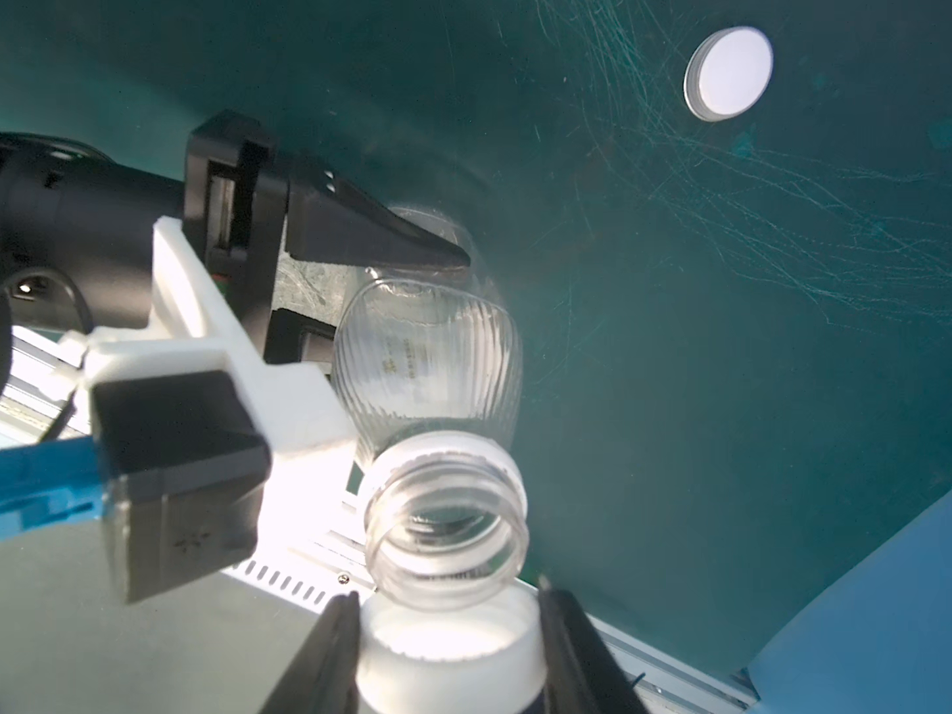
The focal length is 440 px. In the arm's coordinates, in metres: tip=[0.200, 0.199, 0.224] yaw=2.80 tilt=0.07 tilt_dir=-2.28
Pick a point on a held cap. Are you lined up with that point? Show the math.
Held cap: at (448, 672)
Going straight down, the gripper lands at: (437, 315)
Offset right in the picture ≈ -0.003 m
Offset up in the picture ≈ 0.009 m, ignoring height (the point only appears below the landing spot because of the viewpoint)
Picture right, in the arm's axes = (cos(yaw), sin(yaw)) = (cos(2.80), sin(2.80)) = (-0.942, 0.335)
Picture up, in the arm's axes = (-sin(yaw), cos(yaw)) = (-0.335, -0.942)
Move = offset right · picture right + offset up · picture up = -0.003 · (-0.942, 0.335) + 0.009 · (-0.335, -0.942) = (0.000, -0.009) m
New position = tip + move = (0.200, 0.199) + (0.000, -0.009) = (0.200, 0.190) m
Length of the move = √(0.000² + (-0.009)²) = 0.009 m
Lined up (within 0.02 m)? 0.009 < 0.02, so yes
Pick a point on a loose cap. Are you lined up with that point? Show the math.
Loose cap: at (730, 71)
Going straight down, the gripper lands at: (437, 315)
Offset right in the picture ≈ 0.156 m
Offset up in the picture ≈ 0.130 m
Picture right, in the arm's axes = (cos(yaw), sin(yaw)) = (cos(2.80), sin(2.80)) = (-0.942, 0.335)
Picture up, in the arm's axes = (-sin(yaw), cos(yaw)) = (-0.335, -0.942)
Move = offset right · picture right + offset up · picture up = 0.156 · (-0.942, 0.335) + 0.130 · (-0.335, -0.942) = (-0.191, -0.070) m
New position = tip + move = (0.200, 0.199) + (-0.191, -0.070) = (0.009, 0.129) m
Length of the move = √((-0.191)² + (-0.070)²) = 0.203 m
Lined up (within 0.02 m)? 0.203 ≥ 0.02, so no
